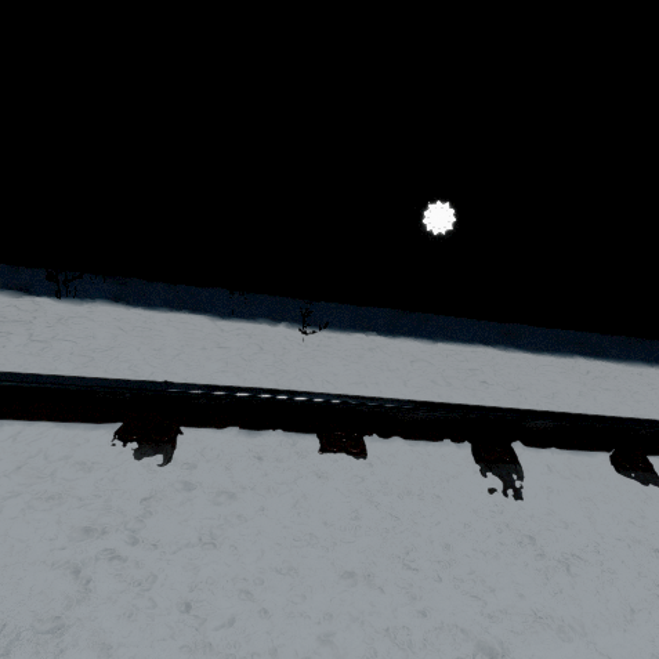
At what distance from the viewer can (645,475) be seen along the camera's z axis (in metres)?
2.30

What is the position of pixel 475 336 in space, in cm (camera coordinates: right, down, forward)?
(129, 7, 376)

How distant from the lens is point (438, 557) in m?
1.76

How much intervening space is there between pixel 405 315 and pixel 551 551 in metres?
2.36

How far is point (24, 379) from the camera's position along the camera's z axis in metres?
2.08

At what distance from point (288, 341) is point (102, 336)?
1126 mm

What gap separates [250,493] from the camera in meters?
1.94

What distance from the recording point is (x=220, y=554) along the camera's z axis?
168 centimetres

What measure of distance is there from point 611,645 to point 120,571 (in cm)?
182

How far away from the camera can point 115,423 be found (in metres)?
2.16

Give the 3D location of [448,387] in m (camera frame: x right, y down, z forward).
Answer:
(0.78, 0.38, 2.78)

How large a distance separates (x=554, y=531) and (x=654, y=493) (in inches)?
29.3

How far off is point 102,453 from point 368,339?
1910 mm

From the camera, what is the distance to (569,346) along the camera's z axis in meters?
3.88

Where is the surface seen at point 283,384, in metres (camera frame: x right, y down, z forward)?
(-0.25, 0.33, 2.59)

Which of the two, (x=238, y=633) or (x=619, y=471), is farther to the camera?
(x=619, y=471)

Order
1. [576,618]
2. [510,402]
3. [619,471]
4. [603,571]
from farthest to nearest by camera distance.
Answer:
[510,402], [619,471], [603,571], [576,618]

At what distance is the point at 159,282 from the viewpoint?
3.79m

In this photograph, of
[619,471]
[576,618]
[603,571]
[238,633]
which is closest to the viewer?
[238,633]

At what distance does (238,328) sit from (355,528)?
1795 mm

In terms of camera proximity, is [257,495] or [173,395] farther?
[173,395]

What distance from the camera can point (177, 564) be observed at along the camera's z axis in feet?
5.36
